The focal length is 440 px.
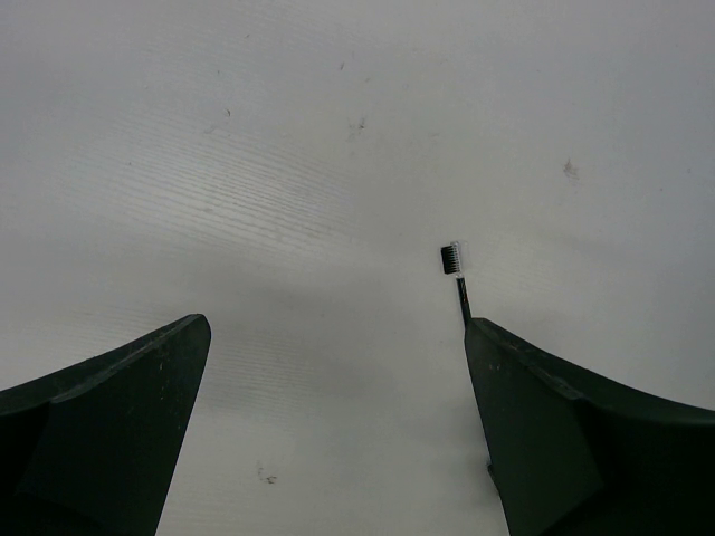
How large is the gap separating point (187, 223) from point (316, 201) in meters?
0.090

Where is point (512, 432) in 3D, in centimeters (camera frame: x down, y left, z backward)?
(3.9, -3.9, -10.7)

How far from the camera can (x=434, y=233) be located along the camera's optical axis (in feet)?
1.130

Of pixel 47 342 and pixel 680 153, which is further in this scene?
pixel 680 153

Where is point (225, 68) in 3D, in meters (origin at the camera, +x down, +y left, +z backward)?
(-0.139, 0.086, -0.292)

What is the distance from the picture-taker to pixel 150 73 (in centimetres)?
27.9

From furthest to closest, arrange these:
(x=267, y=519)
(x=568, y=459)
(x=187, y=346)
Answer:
(x=267, y=519) > (x=187, y=346) > (x=568, y=459)

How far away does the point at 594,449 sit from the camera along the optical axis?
70 mm

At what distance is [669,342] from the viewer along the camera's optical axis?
1.396ft

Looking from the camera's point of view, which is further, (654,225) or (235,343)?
(654,225)

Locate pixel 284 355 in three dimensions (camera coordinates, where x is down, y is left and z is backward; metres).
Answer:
(0.059, 0.050, -0.319)

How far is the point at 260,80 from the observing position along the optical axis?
29.9cm

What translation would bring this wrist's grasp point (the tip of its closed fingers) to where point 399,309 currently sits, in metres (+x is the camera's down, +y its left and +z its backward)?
(0.010, -0.041, -0.192)

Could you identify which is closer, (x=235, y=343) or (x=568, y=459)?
(x=568, y=459)

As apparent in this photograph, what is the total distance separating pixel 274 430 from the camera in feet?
1.055

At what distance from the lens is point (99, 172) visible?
0.905 ft

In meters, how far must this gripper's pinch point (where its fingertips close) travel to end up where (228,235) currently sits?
0.178

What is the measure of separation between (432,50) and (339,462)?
0.326 meters

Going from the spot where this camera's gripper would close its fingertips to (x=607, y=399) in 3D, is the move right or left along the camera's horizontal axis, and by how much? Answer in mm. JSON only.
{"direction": "right", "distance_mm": 51}

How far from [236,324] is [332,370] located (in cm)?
7.9

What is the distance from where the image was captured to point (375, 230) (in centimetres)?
33.1

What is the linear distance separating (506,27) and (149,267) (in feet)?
1.081

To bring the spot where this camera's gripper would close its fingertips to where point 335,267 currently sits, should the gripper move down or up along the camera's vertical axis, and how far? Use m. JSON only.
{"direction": "up", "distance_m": 0.023}

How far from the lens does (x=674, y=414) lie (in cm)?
6.5

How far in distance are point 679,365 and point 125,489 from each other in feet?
1.663

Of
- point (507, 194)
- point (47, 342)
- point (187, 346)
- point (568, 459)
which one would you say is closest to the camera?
point (568, 459)

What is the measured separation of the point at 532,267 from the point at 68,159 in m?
0.353
